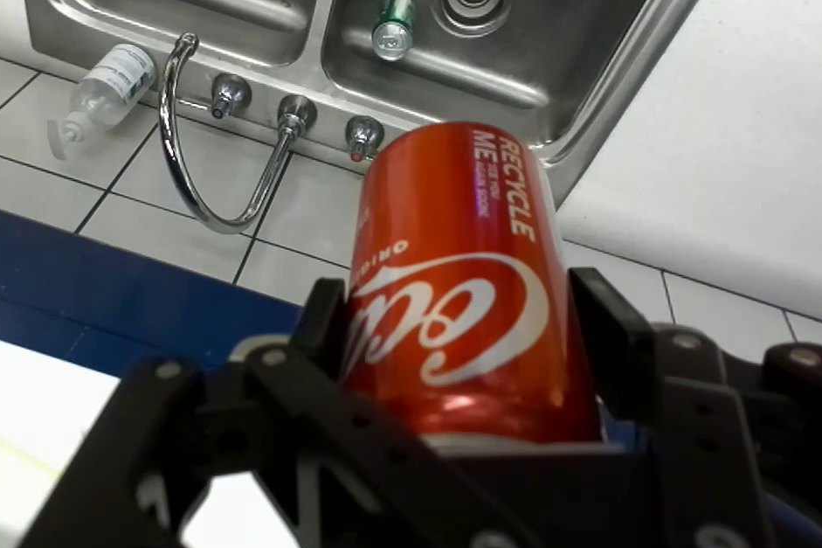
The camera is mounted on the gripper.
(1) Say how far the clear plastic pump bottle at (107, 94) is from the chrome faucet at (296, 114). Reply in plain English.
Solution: Looks like 260 mm.
